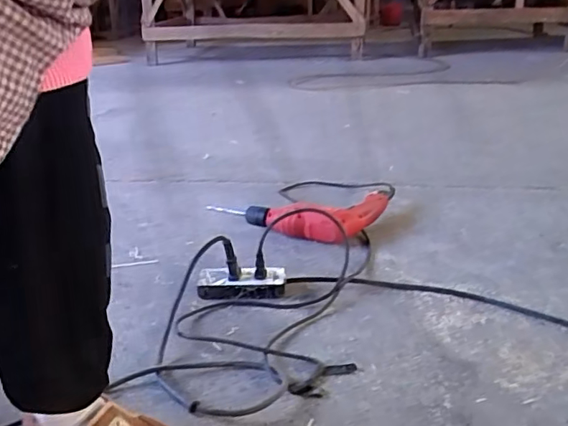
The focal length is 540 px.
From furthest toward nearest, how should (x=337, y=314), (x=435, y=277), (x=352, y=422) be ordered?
(x=435, y=277) → (x=337, y=314) → (x=352, y=422)

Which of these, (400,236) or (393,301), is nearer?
(393,301)

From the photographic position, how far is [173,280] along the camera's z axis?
915 mm

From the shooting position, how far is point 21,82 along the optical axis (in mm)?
293

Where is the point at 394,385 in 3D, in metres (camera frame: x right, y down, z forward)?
(0.136, 0.213, 0.668)

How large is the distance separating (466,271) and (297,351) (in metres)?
0.334

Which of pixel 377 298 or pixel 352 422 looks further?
pixel 377 298

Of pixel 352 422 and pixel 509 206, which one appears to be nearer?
pixel 352 422

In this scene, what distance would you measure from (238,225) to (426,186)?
437 mm

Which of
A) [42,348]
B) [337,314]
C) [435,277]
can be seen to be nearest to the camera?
[42,348]

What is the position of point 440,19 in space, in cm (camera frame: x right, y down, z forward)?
(75.1, -92.9, 264.3)

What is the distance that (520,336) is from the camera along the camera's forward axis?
742mm

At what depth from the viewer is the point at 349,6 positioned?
8.536 ft

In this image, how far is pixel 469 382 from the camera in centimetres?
67.4

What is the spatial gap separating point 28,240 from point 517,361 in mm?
606

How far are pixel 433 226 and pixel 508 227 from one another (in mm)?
135

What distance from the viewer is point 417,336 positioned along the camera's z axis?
2.503ft

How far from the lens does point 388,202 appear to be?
1.102 m

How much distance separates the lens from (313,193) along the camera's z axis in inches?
47.16

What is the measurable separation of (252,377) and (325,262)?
0.996 ft

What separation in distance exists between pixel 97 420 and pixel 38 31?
0.397 meters

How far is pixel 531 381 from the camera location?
672 mm

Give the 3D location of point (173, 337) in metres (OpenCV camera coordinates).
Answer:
(-0.157, 0.177, 0.760)
